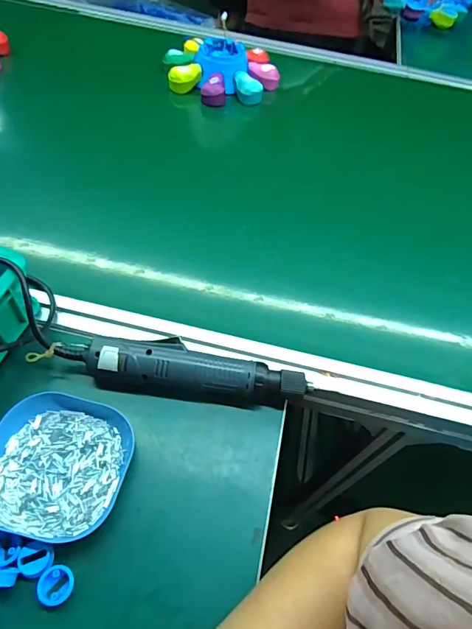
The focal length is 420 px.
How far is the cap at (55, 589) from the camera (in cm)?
34.0
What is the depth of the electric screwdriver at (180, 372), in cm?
44.2
